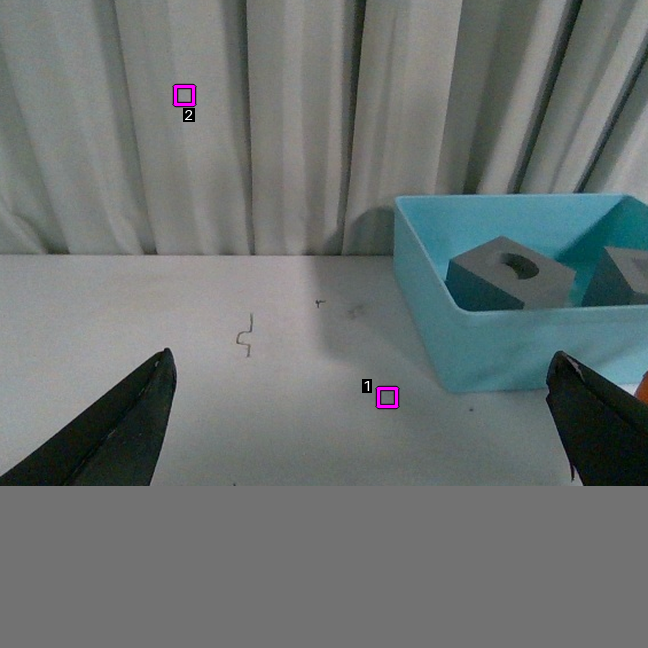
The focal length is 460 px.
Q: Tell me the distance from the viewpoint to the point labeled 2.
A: approx. 49.7 cm
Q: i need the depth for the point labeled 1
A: approx. 42.0 cm
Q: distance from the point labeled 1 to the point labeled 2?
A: approx. 37.7 cm
